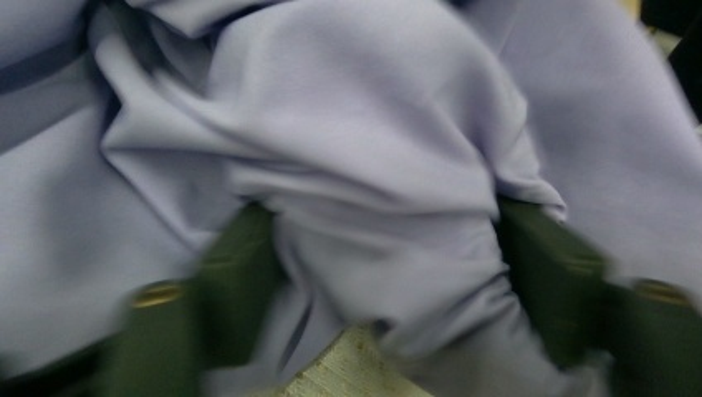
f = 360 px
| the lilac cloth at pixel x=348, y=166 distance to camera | 7 centimetres |
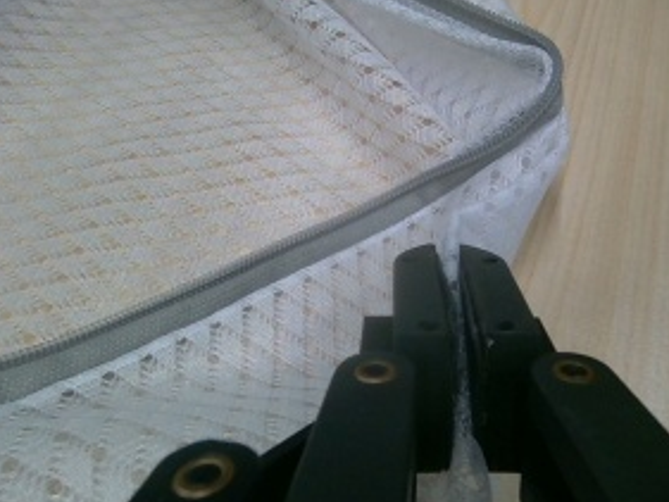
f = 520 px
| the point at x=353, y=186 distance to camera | 16 centimetres |
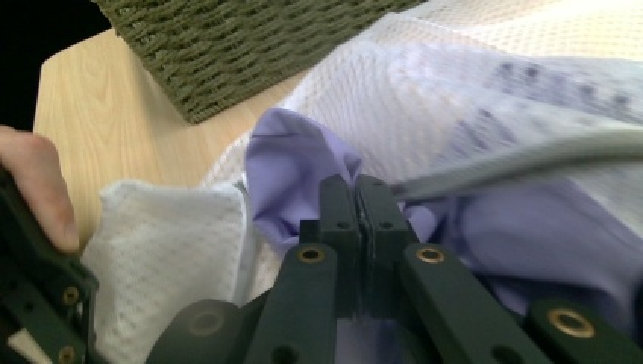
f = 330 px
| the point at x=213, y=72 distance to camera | 25 centimetres |
